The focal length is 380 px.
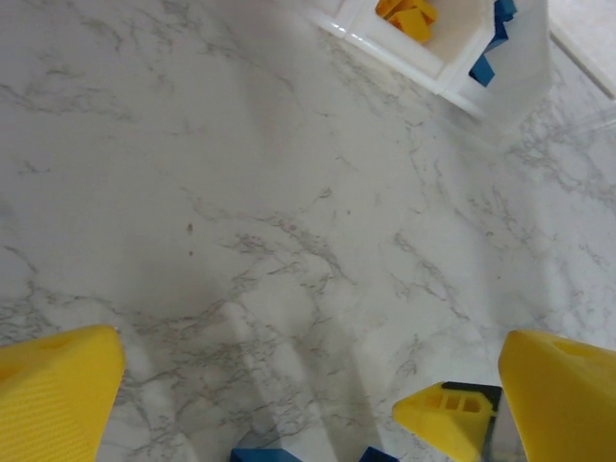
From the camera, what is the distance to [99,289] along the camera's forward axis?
8.44 inches

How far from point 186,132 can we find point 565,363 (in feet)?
0.81

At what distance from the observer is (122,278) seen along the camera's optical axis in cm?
22.2

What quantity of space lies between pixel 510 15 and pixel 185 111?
1.361ft

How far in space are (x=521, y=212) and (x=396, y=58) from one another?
26.6 centimetres

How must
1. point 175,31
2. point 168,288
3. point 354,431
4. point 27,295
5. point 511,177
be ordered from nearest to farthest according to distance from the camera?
point 27,295
point 168,288
point 175,31
point 354,431
point 511,177

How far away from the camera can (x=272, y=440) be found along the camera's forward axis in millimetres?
252

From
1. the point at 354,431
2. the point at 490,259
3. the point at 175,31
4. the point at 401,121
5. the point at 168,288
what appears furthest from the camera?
the point at 490,259

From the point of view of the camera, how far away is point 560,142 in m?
0.57

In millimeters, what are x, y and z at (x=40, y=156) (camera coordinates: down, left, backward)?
(-41, 150, -210)

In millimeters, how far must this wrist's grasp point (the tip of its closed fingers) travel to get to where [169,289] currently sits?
164

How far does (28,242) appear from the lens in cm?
20.0

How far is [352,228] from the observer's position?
32.1 centimetres

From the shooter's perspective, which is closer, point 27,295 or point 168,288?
point 27,295

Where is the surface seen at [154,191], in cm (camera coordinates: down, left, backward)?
(-2.5, 9.7, -24.0)

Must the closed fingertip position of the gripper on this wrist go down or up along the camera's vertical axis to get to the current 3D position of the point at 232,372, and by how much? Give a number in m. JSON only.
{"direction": "down", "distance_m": 0.064}

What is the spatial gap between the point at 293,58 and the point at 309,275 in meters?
0.18

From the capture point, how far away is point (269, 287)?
271mm

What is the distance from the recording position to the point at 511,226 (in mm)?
453

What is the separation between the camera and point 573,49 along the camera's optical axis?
2.166 ft

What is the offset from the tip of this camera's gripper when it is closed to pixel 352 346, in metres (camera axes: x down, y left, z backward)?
(0.063, -0.036, -0.205)

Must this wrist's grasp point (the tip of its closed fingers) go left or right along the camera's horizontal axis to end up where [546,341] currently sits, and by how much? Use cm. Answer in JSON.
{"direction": "right", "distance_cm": 5.1}

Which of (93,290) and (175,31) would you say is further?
(175,31)

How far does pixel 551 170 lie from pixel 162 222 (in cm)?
53.9

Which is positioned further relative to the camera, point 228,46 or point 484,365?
point 484,365

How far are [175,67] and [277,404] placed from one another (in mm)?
245

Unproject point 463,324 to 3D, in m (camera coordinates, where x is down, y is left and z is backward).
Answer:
(0.096, -0.157, -0.376)
